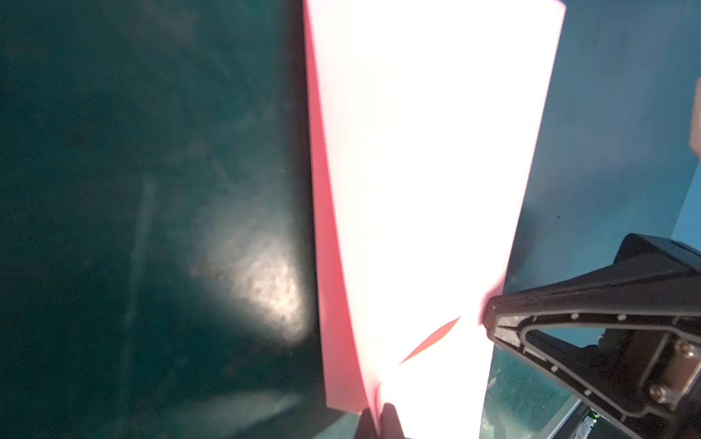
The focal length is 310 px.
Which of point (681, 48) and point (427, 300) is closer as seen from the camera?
point (427, 300)

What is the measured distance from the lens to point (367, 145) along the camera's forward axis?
7.4cm

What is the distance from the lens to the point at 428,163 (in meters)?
0.086

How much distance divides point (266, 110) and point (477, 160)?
0.068 meters

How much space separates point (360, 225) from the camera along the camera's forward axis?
0.081 metres

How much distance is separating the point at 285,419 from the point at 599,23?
18.2 cm

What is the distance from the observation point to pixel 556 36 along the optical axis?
104 mm

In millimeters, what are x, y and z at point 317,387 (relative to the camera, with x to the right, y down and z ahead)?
(-9, 45, 89)

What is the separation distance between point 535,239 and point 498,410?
4.36 inches

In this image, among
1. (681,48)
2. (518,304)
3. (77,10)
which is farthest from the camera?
(681,48)

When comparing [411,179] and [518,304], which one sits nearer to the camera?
[411,179]

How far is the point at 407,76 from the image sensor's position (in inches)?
2.90

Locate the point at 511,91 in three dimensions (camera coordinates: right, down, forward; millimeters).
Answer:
(53, -39, 98)

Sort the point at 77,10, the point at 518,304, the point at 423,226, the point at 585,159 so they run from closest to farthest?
the point at 77,10
the point at 423,226
the point at 518,304
the point at 585,159

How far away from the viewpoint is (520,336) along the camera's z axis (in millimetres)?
125

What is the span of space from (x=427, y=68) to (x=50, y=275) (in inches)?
3.19

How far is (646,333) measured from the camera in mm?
109

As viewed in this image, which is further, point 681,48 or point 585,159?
point 681,48

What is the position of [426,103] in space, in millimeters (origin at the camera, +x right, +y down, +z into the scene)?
(20, -28, 79)

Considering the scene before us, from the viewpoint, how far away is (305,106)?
6.5 cm

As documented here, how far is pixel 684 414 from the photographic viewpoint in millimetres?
100

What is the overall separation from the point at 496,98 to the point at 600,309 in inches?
3.36

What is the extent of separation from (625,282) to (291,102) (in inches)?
5.62
